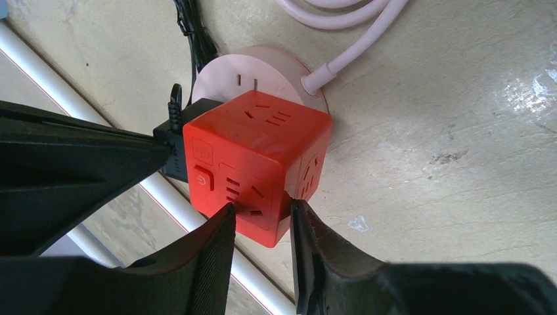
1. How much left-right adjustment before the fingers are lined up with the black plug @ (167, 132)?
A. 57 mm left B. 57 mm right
A
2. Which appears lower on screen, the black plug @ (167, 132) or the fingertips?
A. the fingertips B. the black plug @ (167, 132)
A
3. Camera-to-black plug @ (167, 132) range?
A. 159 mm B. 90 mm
A
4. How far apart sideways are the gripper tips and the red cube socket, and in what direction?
4 mm left
